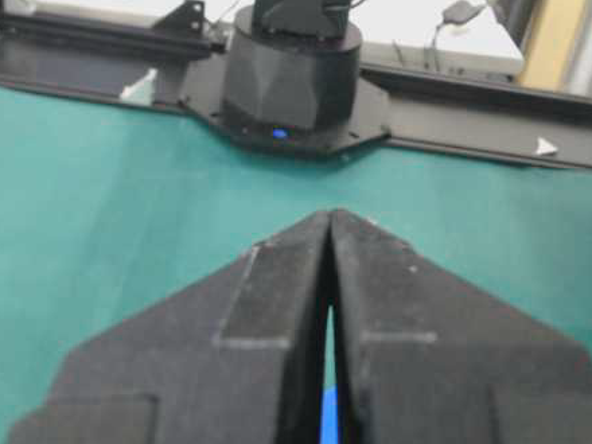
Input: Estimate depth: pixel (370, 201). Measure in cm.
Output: roughly 73.0 cm
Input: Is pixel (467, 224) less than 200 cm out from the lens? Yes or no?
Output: yes
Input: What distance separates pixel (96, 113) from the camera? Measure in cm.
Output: roughly 79.7 cm
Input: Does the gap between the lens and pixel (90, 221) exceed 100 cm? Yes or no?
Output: no
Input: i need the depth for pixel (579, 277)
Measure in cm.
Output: roughly 67.2 cm
